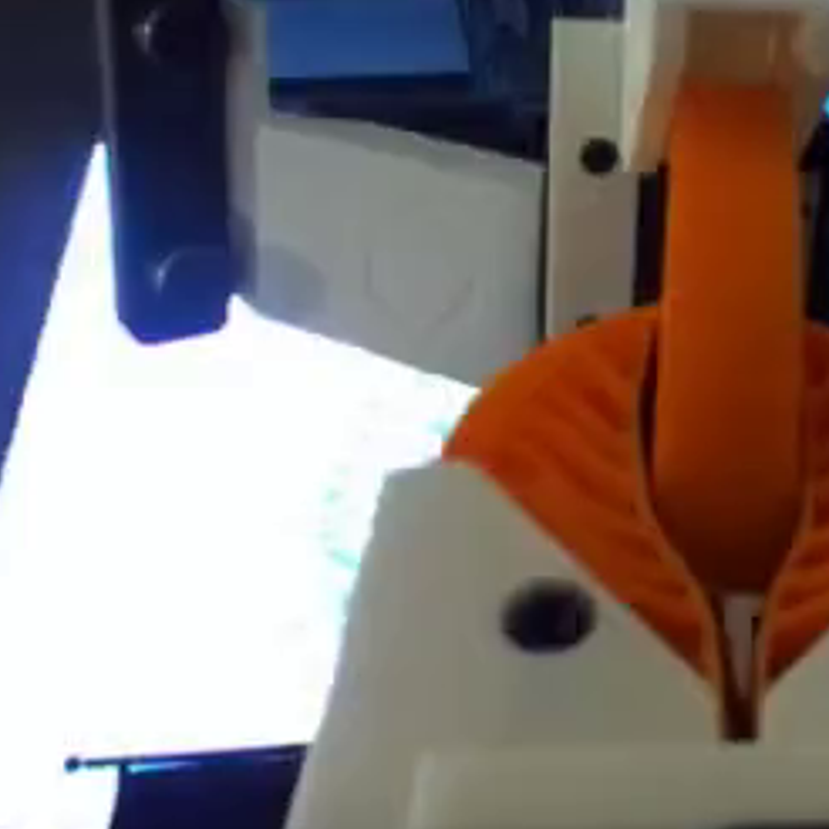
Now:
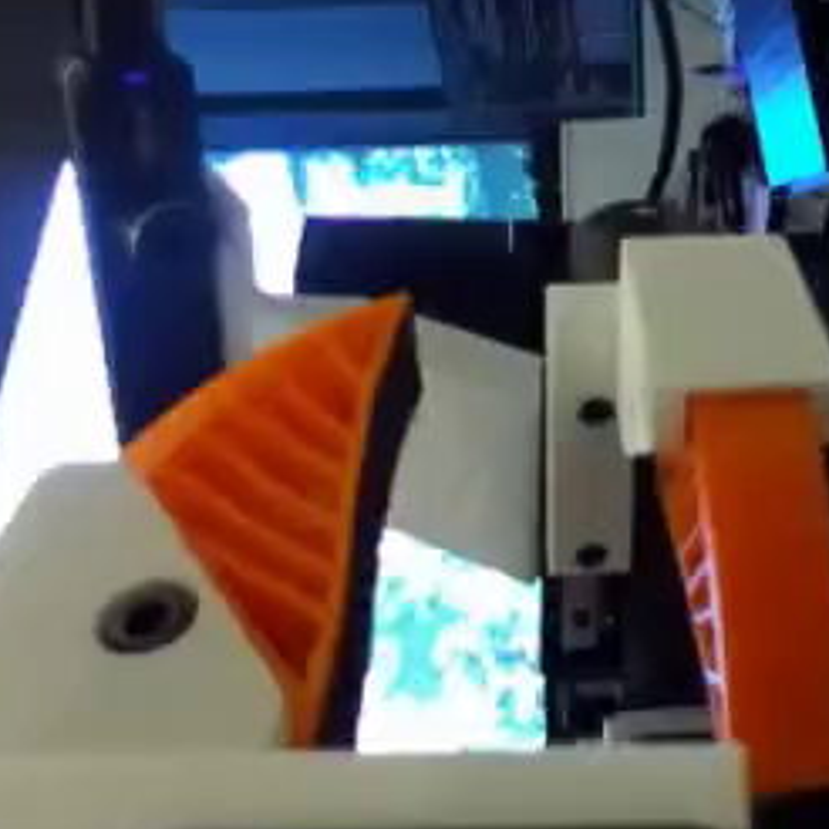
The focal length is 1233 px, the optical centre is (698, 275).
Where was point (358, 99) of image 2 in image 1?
[384, 84]
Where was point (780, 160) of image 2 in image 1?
hidden
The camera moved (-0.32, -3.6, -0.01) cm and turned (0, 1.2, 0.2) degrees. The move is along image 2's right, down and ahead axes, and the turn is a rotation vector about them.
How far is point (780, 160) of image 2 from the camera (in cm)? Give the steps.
Match in image 1: hidden, so can't triangulate
Depth by eye ≈ 116.3 cm
